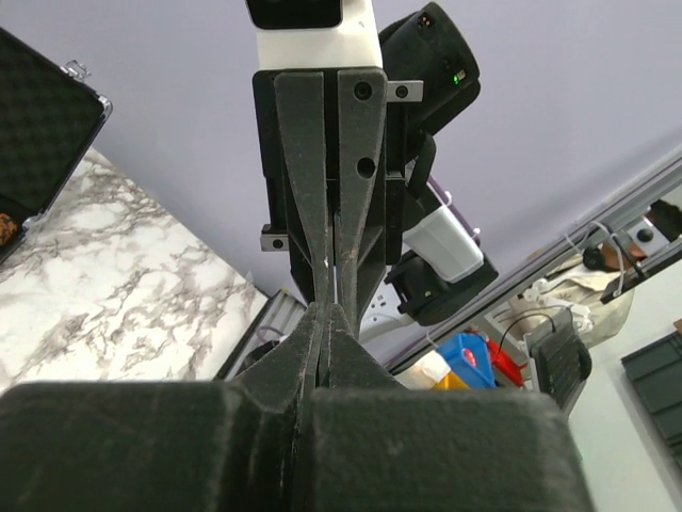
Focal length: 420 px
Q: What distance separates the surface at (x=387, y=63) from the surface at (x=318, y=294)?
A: 17.1 cm
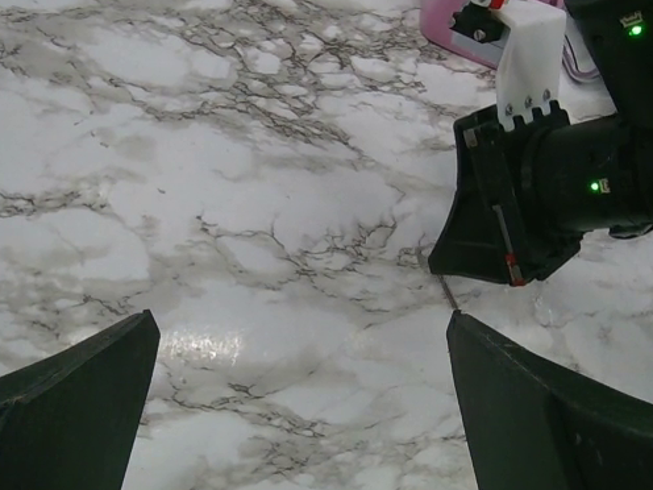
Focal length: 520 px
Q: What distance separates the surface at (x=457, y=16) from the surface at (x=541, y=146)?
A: 8.3 cm
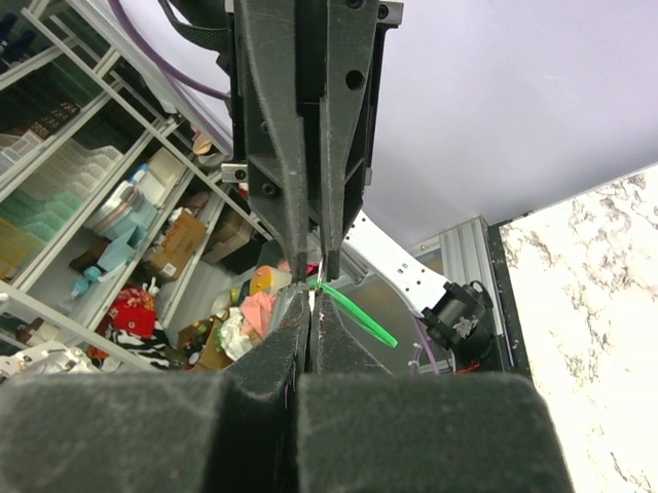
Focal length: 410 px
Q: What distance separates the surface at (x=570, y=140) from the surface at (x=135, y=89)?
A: 256.5 cm
